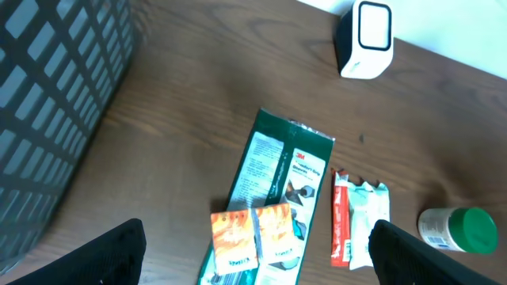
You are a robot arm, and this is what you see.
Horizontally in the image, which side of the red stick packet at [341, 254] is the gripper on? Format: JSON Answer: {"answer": "left"}
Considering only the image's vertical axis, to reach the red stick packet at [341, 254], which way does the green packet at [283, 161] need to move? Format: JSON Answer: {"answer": "down"}
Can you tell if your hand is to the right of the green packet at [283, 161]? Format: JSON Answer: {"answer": false}
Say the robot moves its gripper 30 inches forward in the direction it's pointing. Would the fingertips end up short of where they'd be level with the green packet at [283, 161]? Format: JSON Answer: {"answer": false}
